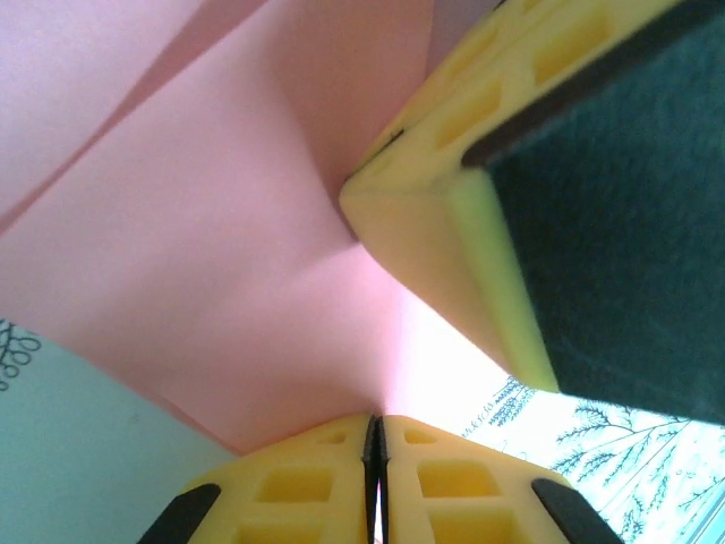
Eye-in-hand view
How far should the hand move laterally to line up with the paper at (x=228, y=261)? Use cm. -> left by 2.4 centimeters
Vertically, in the gripper's view, how far is the paper at (x=228, y=261) from the jaws' center line? Use cm. -> up by 4.2 centimeters
